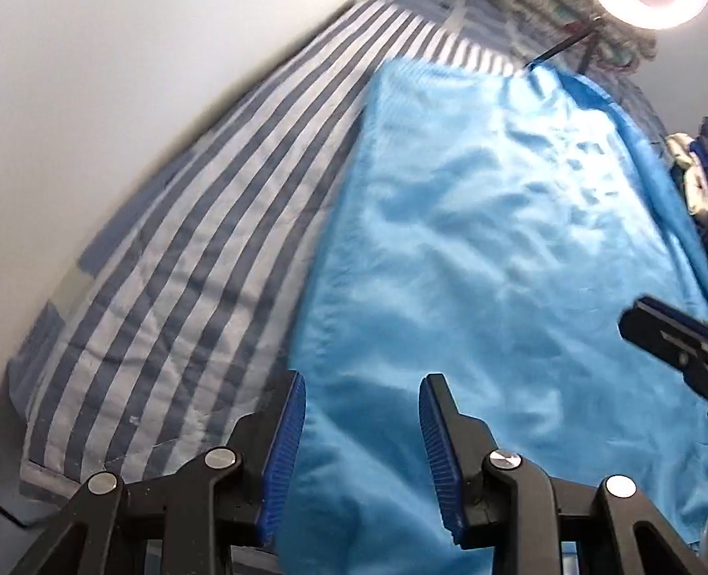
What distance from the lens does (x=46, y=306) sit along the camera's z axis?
0.185 m

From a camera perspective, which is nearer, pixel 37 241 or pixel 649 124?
pixel 37 241

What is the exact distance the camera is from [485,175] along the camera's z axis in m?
0.346

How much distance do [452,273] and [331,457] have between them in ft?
0.491

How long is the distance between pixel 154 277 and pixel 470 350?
203 millimetres

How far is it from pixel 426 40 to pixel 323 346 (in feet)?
1.711

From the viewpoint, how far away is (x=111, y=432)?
165 mm

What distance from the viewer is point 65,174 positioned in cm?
16.5

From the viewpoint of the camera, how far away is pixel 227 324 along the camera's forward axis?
21.9cm

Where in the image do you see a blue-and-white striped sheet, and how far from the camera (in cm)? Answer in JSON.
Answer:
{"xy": [177, 289], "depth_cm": 21.7}

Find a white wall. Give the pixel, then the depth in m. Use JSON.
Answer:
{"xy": [68, 70], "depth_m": 0.127}

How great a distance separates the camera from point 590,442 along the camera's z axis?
9.82 inches

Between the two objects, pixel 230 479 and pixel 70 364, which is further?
pixel 70 364

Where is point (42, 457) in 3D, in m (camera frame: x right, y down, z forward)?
(-0.159, 0.086, 0.141)

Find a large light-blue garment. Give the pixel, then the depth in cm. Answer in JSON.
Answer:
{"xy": [494, 263], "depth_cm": 29.4}

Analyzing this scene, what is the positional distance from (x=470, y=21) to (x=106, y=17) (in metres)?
0.840

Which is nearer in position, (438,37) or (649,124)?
(438,37)

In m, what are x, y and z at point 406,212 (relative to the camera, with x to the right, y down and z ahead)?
(0.038, -0.055, 0.284)

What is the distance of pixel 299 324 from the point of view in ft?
0.737

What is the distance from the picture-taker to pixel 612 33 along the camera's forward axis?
32.99 inches
